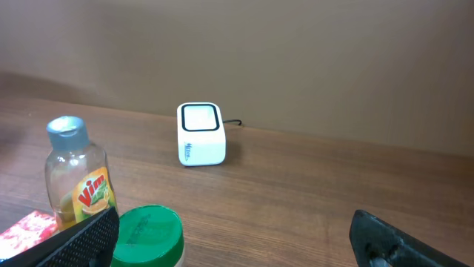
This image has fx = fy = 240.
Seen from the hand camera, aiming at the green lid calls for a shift down.
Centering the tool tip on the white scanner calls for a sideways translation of 2.5 inches to the left.
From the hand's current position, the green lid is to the left.
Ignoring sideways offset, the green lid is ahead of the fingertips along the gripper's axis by 2.9 inches.
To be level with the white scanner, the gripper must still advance 13.2 inches.
